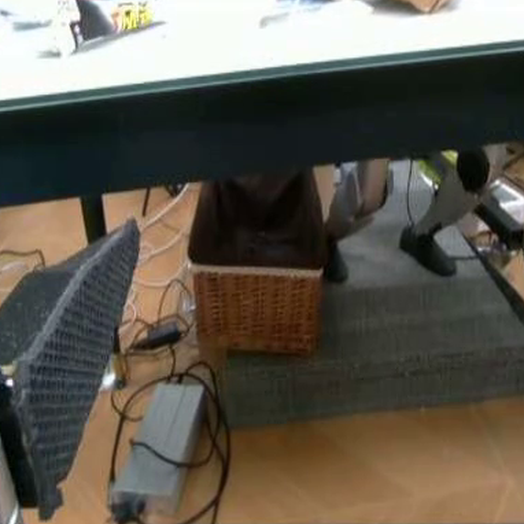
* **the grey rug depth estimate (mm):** 1147
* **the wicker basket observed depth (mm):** 1074
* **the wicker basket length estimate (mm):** 295
